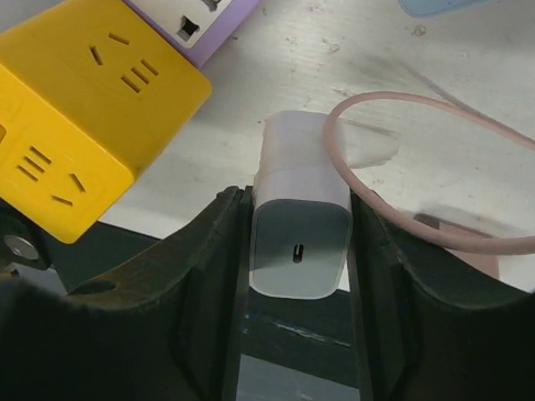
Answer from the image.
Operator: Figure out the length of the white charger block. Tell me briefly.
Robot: Estimated 5.7 centimetres.
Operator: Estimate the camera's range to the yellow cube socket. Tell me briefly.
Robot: Estimated at 14.6 centimetres.
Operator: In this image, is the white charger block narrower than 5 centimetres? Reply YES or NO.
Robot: YES.
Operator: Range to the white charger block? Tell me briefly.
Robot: About 12.8 centimetres.
